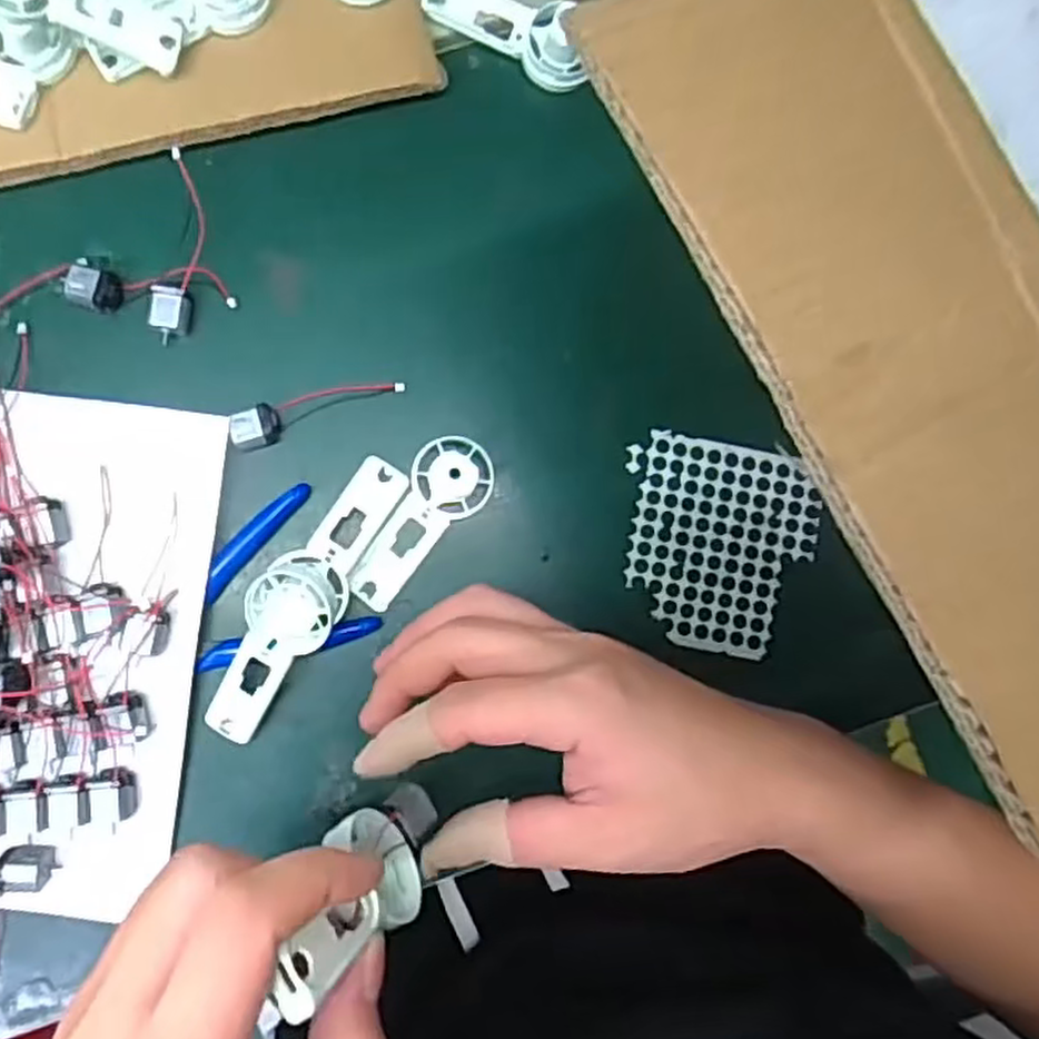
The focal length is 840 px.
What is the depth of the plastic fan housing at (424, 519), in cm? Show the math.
Edge pixels: (484, 447), (350, 589)
Real size ~ 9.5 cm
Apparent size = sqrt((484 - 350)**2 + (589 - 447)**2) = 195 px
Distance = focal length * real size / apparent size = 840 * 9.5 / 195 = 40.9 cm
